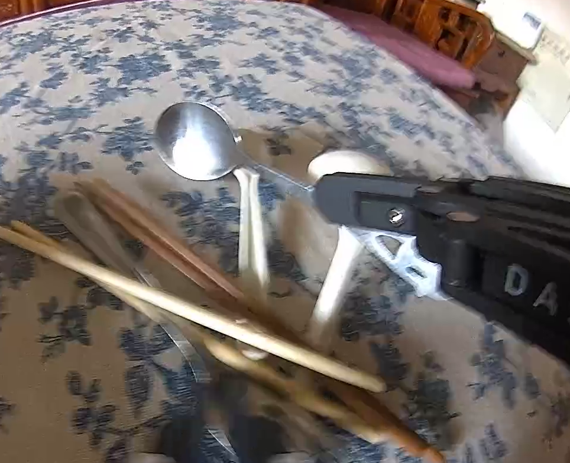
**Question:** For this image, is the camera closer to the point at x=420, y=159 or not, when compared with the point at x=405, y=235?
**Answer:** No

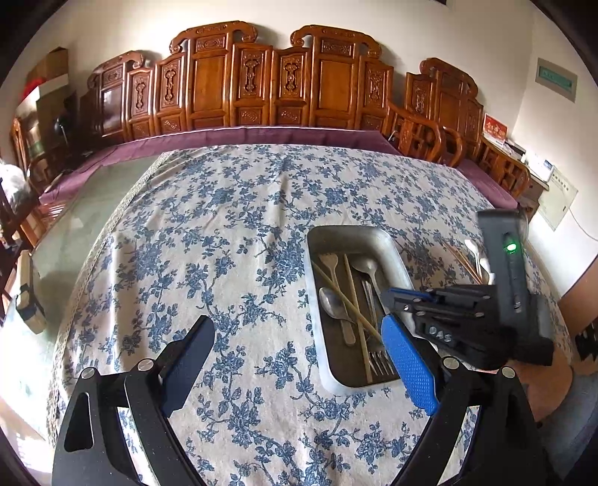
**Question:** For this image, is the camera closer to the point at x=474, y=362 or not, when compared with the point at x=435, y=139?
**Answer:** Yes

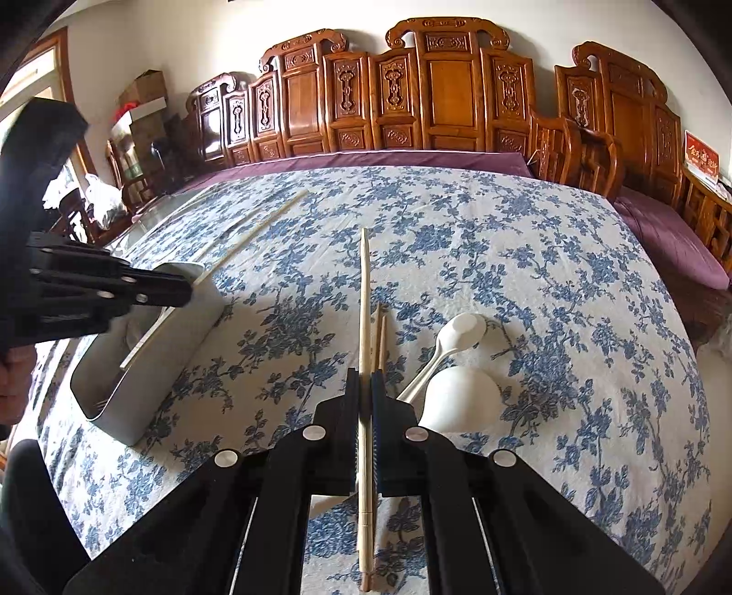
**Question:** For this image, is the camera closer to the point at x=427, y=84 or not, when compared with the point at x=256, y=306?
**Answer:** No

